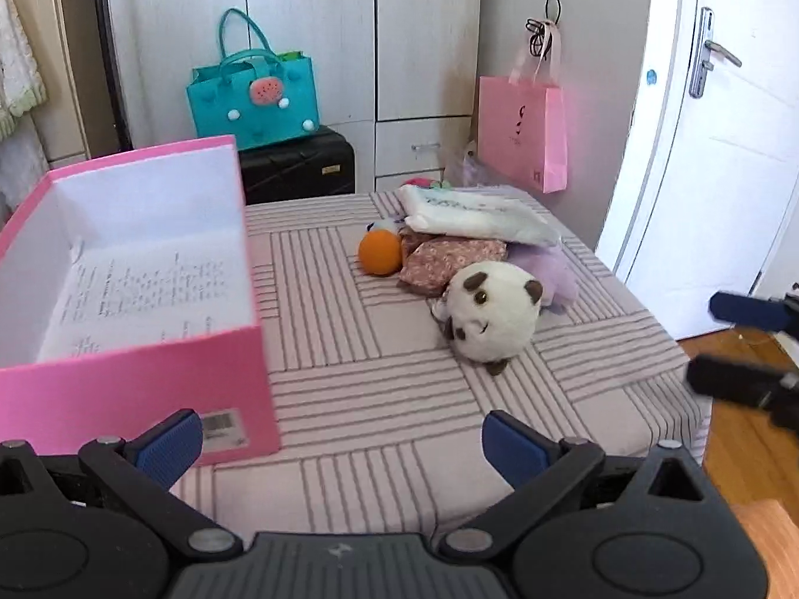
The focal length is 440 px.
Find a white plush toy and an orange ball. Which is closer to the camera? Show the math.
White plush toy: at (490, 305), depth ≈ 27.6 cm
Orange ball: at (379, 250), depth ≈ 38.3 cm
Compare the depths: 27.6 < 38.3
Closer to the camera: white plush toy
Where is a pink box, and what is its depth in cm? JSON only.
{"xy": [107, 313], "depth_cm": 35.6}
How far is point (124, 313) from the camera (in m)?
0.36
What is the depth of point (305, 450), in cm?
26.4
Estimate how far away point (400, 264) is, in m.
0.39
